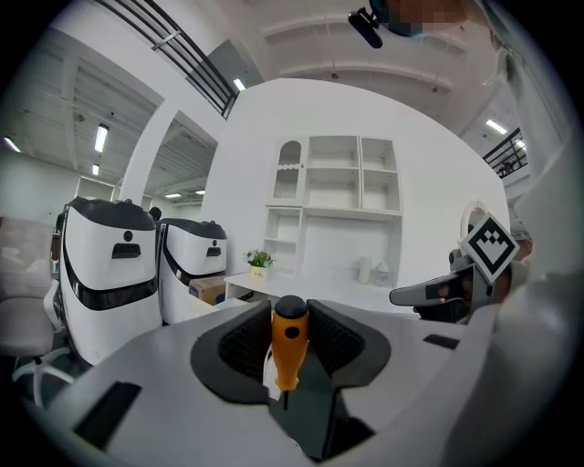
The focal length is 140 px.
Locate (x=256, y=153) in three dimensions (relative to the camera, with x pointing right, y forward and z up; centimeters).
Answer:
(-38.5, 143.6, 92.7)

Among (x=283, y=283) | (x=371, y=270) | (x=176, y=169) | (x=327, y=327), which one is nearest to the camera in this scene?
(x=327, y=327)

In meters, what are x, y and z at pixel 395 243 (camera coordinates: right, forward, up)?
(0.735, 0.825, -0.071)

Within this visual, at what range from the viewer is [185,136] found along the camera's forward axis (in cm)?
179.1

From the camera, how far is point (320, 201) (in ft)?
3.835

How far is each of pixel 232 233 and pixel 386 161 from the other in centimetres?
164.0

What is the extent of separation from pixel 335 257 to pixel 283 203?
0.598 meters

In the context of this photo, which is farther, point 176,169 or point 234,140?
point 176,169

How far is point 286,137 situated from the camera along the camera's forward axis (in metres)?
1.069

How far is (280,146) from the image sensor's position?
42.20 inches

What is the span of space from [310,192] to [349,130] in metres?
0.772

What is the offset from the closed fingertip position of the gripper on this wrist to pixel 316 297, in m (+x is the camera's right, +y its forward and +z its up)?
(0.110, 0.479, -0.239)

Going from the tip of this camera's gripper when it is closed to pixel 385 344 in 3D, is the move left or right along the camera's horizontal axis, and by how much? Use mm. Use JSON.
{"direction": "right", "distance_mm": 36}

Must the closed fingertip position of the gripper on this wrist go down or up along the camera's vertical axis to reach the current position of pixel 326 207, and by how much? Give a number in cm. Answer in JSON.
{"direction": "up", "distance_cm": 23.3}

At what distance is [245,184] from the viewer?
143.3cm

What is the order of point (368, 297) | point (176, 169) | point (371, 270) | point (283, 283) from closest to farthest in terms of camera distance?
point (368, 297) → point (283, 283) → point (371, 270) → point (176, 169)

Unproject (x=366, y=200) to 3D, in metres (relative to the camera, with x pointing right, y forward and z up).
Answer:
(0.638, 1.054, 0.283)

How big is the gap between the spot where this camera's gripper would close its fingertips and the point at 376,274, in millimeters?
971

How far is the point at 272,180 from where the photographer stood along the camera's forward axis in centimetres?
105.1

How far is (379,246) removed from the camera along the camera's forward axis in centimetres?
98.2

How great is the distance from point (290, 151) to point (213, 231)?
2.991ft

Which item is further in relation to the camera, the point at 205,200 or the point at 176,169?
the point at 176,169

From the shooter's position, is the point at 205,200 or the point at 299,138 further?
the point at 205,200

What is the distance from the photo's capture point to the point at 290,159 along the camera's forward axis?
1.030 meters

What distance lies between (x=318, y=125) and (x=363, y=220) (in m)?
1.102

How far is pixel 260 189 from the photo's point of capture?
4.440 ft

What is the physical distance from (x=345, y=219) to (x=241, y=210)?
3.390 ft
